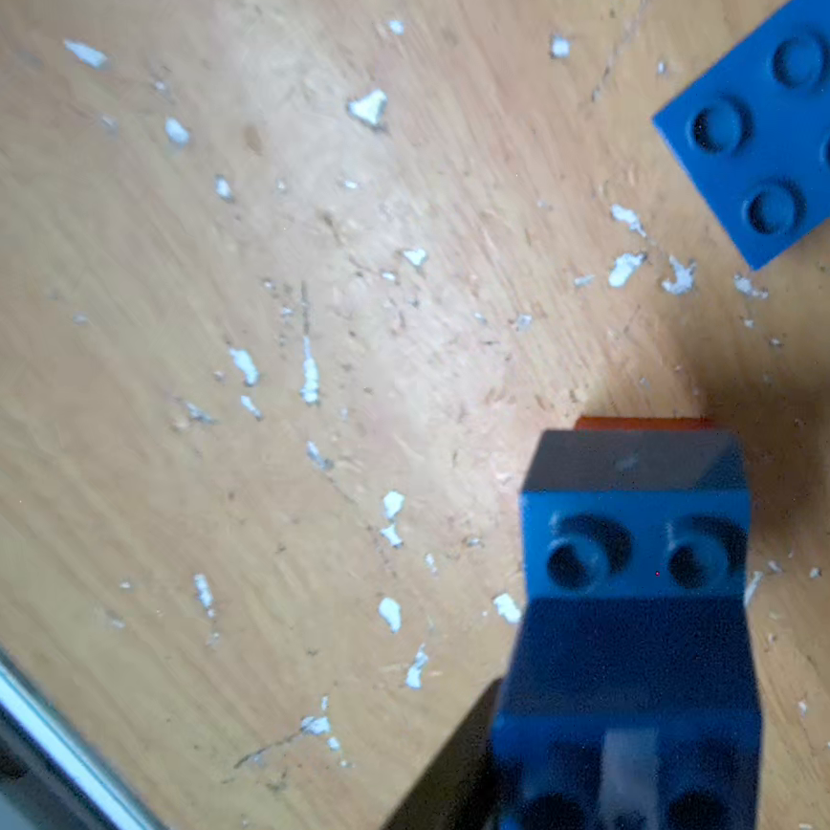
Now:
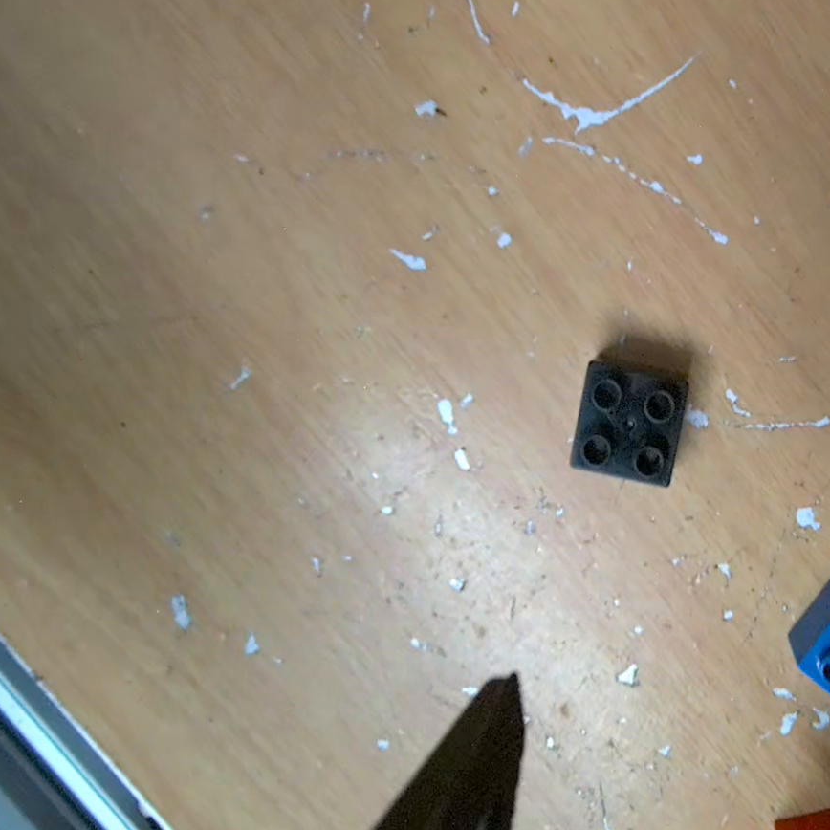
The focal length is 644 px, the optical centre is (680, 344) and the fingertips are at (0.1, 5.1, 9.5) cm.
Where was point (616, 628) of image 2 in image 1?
[361, 22]
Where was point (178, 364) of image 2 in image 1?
out of view
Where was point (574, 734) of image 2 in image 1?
[265, 186]
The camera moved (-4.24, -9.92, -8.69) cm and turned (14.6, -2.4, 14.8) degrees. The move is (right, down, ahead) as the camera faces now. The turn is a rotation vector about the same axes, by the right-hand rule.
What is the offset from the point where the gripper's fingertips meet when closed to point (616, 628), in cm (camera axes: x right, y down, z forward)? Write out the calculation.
In image 1: (361, 22)
Lens distortion: small, but non-square pixels can throw off triangulation
Depth ≈ 21.8 cm
Right of the camera ≈ -2.2 cm
Down from the camera ≈ 9.0 cm
Offset = (right, down, depth) - fingertips = (-2.2, 9.0, 21.8) - (0.1, 5.1, 9.5) = (-2.3, 3.9, 12.3) cm
Between the fingers? no
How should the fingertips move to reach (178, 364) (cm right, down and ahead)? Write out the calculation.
In image 1: out of view, so can't triangulate
Depth ≈ 20.9 cm
Right of the camera = (x - centre x) · depth / focal length = (178 - 680) · 20.9 / 644 = -16.3 cm
Down from the camera = (y - centre y) · depth / focal length = (364 - 344) · 20.9 / 644 = 0.6 cm
Offset = (right, down, depth) - fingertips = (-16.3, 0.6, 20.9) - (0.1, 5.1, 9.5) = (-16.4, -4.5, 11.4) cm
Between the fingers? no
